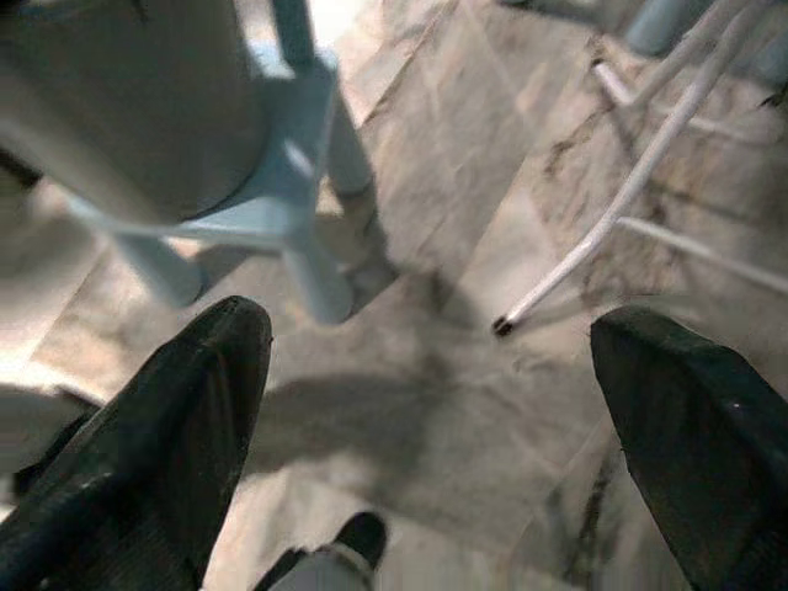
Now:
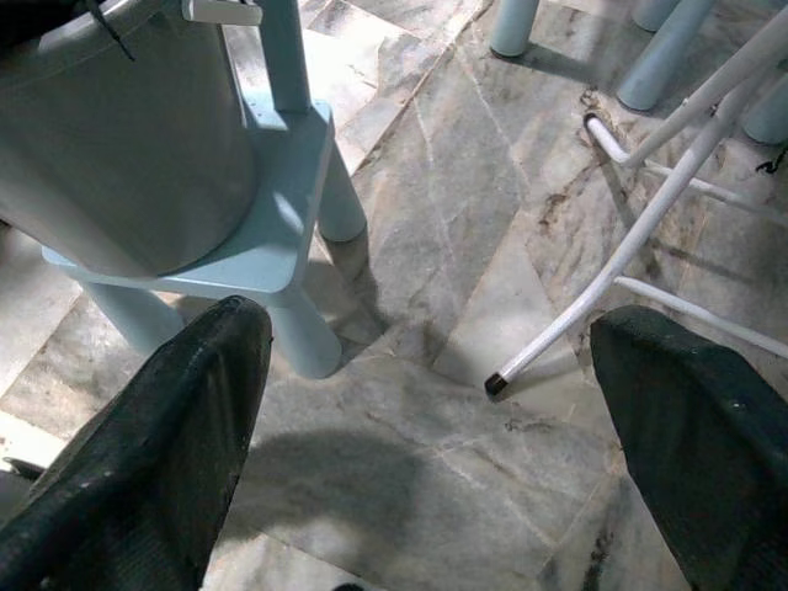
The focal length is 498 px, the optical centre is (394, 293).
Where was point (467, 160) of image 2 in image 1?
[473, 110]
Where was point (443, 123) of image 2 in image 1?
[449, 74]
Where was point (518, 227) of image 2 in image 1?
[525, 175]
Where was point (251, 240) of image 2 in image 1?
[264, 187]
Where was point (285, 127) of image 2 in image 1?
[291, 78]
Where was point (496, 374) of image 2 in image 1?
[503, 318]
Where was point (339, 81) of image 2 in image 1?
[343, 35]
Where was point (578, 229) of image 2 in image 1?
[584, 175]
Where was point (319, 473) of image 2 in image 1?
[335, 412]
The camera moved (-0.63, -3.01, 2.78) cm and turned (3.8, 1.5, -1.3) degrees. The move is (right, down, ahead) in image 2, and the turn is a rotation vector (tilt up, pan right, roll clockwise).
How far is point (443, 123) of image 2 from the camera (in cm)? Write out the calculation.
Match in image 1: (449, 74)
Lens distortion: small
Corrected for the turn = (449, 74) rotated by (-3.8, -1.5, 1.3) degrees = (439, 114)
Disparity in y = 114 − 123 = -9 px, too small to triangulate
Depth ≈ 97.0 cm
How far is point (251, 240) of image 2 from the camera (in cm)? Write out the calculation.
Match in image 1: (264, 187)
Lens distortion: small
Corrected for the turn = (264, 187) rotated by (-3.8, -1.5, 1.3) degrees = (254, 217)
Disparity in y = 217 − 240 = -23 px
Pixels from centre = 217 − 293 = -76 px
Depth = (focal length × move down − pixels from centre × move ahead) ÷ disparity = (498 × (-3.01) − (-76) × 2.78) ÷ (-23) = (-1498.98 − (-211.28)) ÷ (-23) = -1287.7 ÷ (-23) = 56.0 cm
